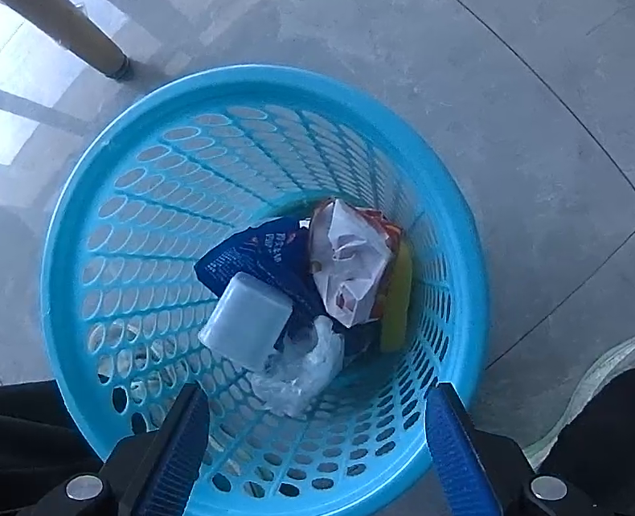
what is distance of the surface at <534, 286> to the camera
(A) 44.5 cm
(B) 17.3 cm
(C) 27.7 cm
A
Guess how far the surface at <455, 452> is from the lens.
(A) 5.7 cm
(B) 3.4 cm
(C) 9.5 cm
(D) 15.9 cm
C
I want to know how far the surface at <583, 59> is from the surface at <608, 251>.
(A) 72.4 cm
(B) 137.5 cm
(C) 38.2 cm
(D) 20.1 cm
D
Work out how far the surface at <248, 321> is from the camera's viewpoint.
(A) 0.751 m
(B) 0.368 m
B
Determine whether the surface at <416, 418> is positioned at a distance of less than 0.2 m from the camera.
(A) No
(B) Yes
A
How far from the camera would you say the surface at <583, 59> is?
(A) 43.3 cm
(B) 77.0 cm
A
